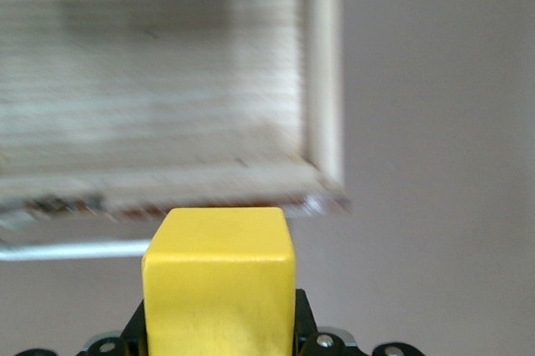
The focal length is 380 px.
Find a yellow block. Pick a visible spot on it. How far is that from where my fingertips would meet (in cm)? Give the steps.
Where the fingertips would meet: pixel (225, 308), depth ~ 16.4 cm
Yellow block: pixel (219, 266), depth ~ 12.2 cm
Ahead = object depth - fingertip depth = 12.2 - 16.4 = -4.2 cm
Right of the fingertips ~ 0.1 cm
Down from the fingertips ~ -2.9 cm
Distance = sqrt(ahead**2 + right**2 + down**2) = sqrt((-4.2)**2 + 0.1**2 + (-2.9)**2) = 5.1 cm
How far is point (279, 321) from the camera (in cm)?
12.5
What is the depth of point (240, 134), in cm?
27.9
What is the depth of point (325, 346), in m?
0.112
